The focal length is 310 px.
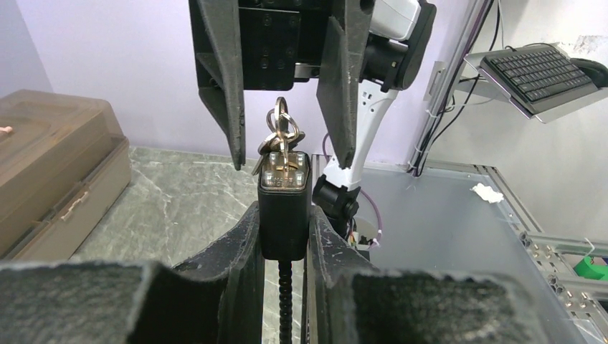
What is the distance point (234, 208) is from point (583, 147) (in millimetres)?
1086

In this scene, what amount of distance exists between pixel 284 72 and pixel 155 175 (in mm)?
684

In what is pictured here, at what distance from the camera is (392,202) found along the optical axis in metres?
0.790

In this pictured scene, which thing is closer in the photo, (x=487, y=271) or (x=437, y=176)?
(x=487, y=271)

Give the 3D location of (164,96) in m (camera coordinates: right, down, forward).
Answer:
(-0.367, -0.206, 0.815)

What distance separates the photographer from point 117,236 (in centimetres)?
62.0

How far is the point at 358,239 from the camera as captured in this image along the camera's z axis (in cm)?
67.2

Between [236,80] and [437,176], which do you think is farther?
[437,176]

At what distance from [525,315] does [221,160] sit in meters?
0.858

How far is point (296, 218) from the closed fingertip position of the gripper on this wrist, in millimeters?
38

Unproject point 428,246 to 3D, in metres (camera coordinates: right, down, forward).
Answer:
(0.279, 0.161, 0.686)

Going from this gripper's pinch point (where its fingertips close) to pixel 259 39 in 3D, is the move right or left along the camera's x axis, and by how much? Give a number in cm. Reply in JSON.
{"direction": "left", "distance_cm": 2.0}

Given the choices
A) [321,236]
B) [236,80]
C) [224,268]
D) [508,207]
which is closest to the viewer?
[224,268]

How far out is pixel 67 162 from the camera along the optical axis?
1.781 feet

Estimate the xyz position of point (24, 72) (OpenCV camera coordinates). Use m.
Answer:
(-0.658, -0.240, 0.722)

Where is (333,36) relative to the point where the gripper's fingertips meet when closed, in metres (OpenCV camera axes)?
(0.022, -0.090, 0.012)

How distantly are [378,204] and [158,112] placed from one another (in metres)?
0.639

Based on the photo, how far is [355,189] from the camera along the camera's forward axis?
23.08 inches

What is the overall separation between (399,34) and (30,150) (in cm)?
59.3

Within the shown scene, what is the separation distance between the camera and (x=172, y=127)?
87.1cm

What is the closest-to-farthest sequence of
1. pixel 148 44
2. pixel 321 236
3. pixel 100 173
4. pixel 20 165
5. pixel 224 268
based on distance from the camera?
pixel 224 268 → pixel 321 236 → pixel 20 165 → pixel 100 173 → pixel 148 44

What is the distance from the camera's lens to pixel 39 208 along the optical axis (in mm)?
493

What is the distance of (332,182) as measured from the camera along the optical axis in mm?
579

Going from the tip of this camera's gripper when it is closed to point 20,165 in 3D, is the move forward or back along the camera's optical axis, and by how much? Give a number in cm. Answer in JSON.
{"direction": "forward", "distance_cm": 31.4}

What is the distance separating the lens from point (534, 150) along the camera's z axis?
0.986 m

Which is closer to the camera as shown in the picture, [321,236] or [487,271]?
[321,236]

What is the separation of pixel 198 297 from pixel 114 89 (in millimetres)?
945
